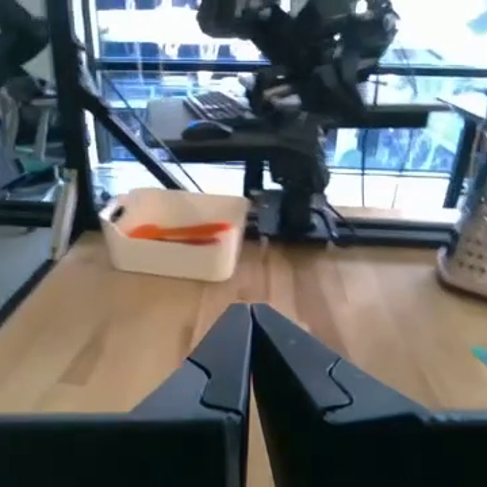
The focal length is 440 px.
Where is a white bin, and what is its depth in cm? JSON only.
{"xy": [164, 207], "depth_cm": 70.3}
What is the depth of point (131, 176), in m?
0.75
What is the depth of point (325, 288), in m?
0.60
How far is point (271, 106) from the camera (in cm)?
49.3
